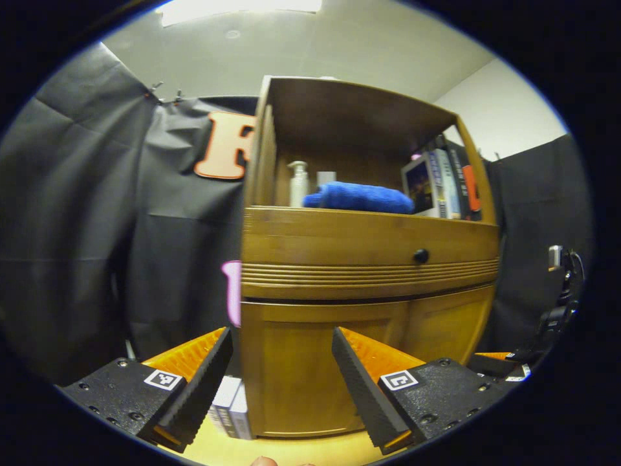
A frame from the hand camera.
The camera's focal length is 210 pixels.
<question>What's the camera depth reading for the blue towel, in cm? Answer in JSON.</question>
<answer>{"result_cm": 32.9}</answer>
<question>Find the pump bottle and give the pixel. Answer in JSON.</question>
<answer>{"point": [298, 184]}</answer>
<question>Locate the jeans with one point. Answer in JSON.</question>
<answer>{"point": null}</answer>
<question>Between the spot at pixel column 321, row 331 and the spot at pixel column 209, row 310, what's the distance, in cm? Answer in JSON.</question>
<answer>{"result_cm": 44.7}</answer>
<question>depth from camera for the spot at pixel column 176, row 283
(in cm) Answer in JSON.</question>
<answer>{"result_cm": 48.7}</answer>
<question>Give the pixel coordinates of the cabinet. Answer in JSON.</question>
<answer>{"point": [370, 243]}</answer>
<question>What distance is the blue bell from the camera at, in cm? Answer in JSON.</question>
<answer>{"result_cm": null}</answer>
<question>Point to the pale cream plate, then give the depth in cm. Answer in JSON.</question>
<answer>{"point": null, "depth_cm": null}</answer>
